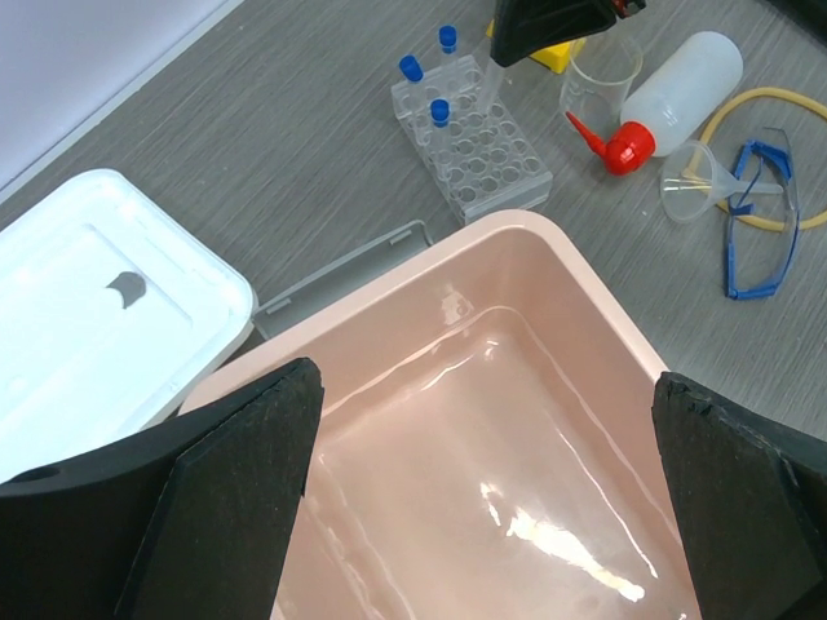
Suppose the blue cap at [407, 65] got nudged directly away from the lid at [100, 306]. Would it move to the left or right in the image? right
To carry something from the squeeze bottle at [681, 93] over to the lid at [100, 306], which direction in the camera image does the arm travel, left or right? left
Sweeping a vertical line from the image's left edge toward its right, would it reach the blue cap at [407, 65] before the squeeze bottle at [681, 93]? yes
